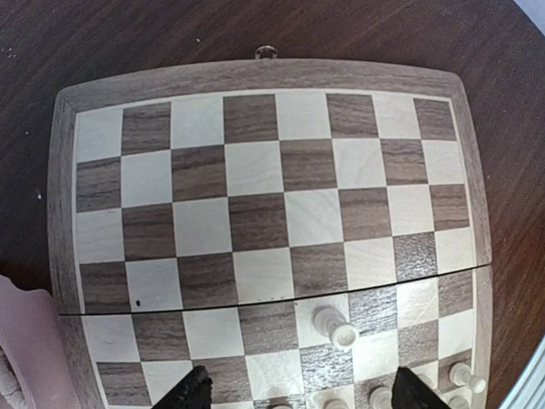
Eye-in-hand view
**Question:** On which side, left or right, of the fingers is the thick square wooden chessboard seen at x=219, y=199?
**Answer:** left

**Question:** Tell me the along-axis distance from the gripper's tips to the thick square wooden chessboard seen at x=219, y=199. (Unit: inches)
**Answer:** 3.5 inches

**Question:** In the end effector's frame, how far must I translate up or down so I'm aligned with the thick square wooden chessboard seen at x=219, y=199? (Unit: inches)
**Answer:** up 1.3 inches

